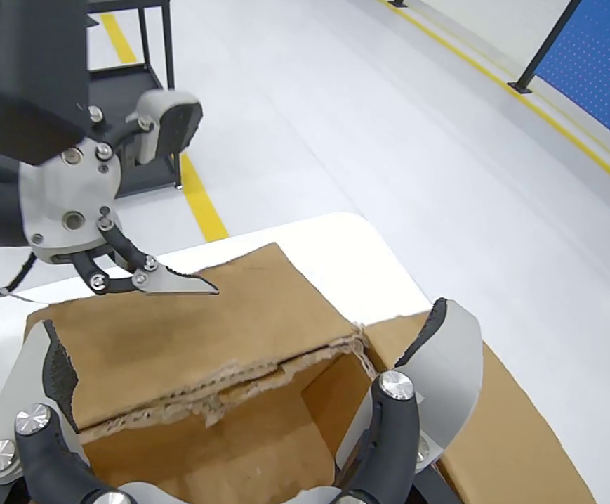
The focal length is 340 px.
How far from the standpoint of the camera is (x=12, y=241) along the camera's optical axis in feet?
0.53

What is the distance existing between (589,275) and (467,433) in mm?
1820

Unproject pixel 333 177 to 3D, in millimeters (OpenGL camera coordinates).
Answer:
(112, 344, -1651)

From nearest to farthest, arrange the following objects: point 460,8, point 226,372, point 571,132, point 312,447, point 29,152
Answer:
point 29,152
point 226,372
point 312,447
point 571,132
point 460,8

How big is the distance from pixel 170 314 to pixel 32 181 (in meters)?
0.12

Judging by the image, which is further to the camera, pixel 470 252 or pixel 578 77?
pixel 578 77

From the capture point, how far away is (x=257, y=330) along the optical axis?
0.753 ft

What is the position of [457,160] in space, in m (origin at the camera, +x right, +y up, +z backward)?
(0.785, 0.477, -1.937)

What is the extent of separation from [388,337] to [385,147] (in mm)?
1769

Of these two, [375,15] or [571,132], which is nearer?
[571,132]

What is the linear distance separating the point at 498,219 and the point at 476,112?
3.051ft

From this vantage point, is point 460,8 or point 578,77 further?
point 460,8

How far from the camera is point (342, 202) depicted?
1563 millimetres

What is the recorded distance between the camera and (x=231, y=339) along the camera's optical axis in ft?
0.72

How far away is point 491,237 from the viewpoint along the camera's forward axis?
63.79 inches

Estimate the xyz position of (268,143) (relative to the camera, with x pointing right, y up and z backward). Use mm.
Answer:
(-197, 534, -1704)

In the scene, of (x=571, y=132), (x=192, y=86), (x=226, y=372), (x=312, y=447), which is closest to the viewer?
(x=226, y=372)

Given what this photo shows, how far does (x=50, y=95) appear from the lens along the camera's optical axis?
9.2cm

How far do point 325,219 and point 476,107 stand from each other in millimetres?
2265

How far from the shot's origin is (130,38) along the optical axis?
2.10 meters

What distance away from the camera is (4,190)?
0.496 feet

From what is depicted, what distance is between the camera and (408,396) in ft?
0.27

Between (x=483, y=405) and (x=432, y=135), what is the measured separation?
6.691ft
